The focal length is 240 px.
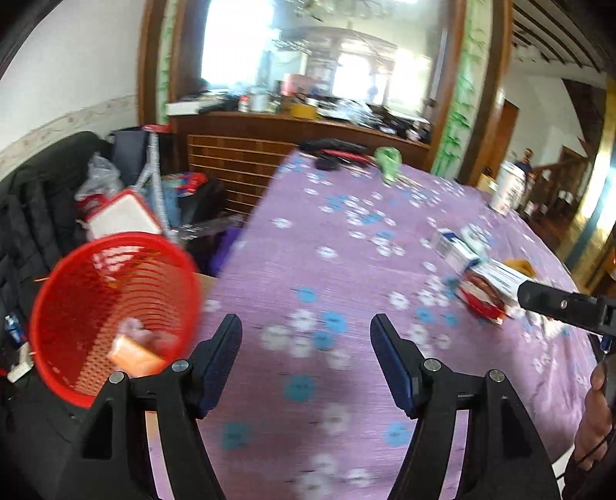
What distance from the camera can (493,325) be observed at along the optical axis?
24.5 centimetres

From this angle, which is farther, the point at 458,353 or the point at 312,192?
the point at 312,192

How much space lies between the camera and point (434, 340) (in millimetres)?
225

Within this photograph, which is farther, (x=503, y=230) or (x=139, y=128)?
(x=139, y=128)

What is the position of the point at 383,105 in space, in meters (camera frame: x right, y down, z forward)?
(0.337, -0.658, 0.847)

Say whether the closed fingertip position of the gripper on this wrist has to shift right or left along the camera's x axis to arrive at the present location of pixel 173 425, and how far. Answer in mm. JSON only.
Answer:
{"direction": "left", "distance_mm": 37}

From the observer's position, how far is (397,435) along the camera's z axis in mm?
145

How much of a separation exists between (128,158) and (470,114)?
5.181 feet

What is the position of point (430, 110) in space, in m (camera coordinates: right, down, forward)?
(0.553, -0.650, 0.807)

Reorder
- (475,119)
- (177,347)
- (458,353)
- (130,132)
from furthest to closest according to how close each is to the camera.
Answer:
(475,119)
(130,132)
(458,353)
(177,347)

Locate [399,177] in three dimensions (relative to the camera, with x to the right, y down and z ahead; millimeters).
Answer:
(275, -232, 638)

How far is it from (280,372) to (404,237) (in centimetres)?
30.2

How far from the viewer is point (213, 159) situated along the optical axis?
98.9cm

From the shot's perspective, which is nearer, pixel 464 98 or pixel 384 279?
pixel 384 279

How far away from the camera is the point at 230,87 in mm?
919

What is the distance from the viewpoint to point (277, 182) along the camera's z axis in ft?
1.543

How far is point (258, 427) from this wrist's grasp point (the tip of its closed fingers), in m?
0.102

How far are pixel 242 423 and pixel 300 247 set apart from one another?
22.7 centimetres

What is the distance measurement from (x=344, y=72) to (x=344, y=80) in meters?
0.038

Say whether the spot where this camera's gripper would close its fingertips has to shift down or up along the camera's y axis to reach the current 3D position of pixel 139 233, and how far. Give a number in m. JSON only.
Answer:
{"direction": "up", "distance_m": 0.062}

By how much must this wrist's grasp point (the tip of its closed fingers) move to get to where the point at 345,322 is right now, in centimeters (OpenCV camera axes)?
(4.0, 3.3, 10.4)

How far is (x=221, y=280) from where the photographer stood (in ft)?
0.840

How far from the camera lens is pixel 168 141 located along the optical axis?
2.969 feet

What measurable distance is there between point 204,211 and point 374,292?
0.845 meters

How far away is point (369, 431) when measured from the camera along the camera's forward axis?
0.490 feet

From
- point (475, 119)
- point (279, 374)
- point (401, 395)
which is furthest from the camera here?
point (475, 119)

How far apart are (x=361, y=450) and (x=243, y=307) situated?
17.4cm
